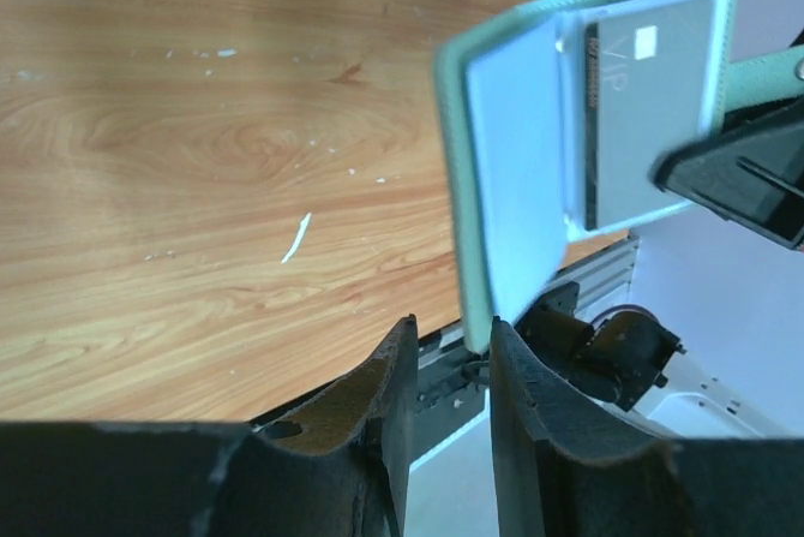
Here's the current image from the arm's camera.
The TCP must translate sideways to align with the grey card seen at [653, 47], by 7 cm right.
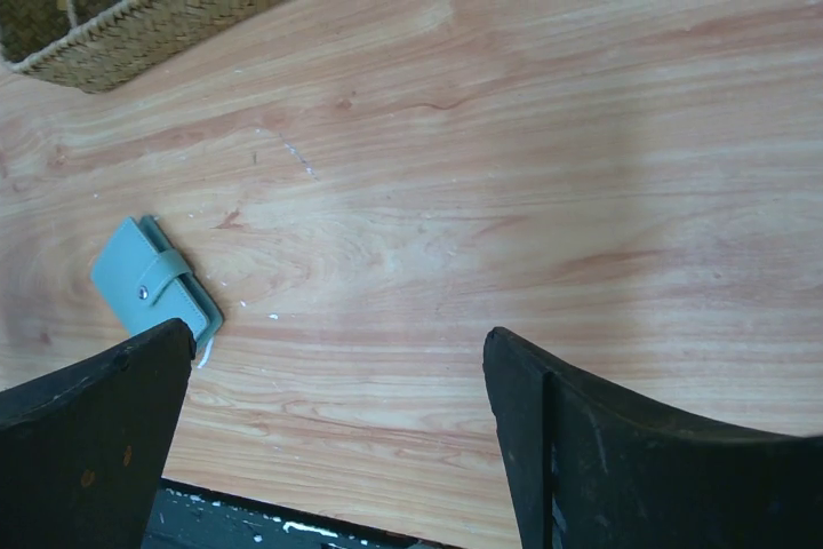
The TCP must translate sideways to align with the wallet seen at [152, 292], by 14 cm left.
